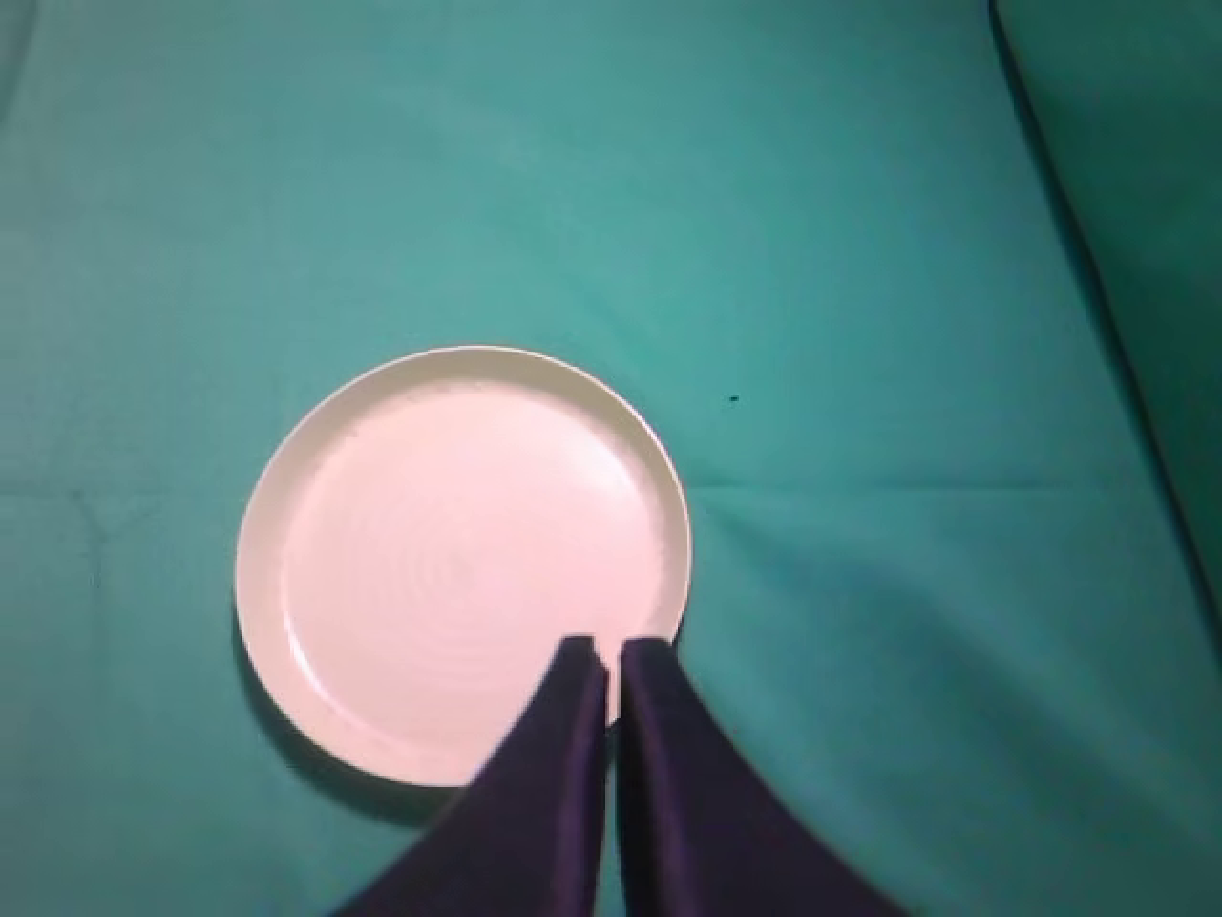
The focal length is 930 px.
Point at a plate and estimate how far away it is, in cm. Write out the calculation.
Pixel: (472, 507)
Edge pixels: (248, 651), (673, 465)
Apparent span = √((673 - 248)² + (651 - 465)²) = 464 px
Actual span ≈ 18.9 cm
Depth = focal length × actual span / apparent span = 930 × 18.9 / 464 = 37.9 cm
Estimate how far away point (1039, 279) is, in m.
0.460
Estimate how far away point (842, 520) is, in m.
0.415
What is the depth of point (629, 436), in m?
0.422
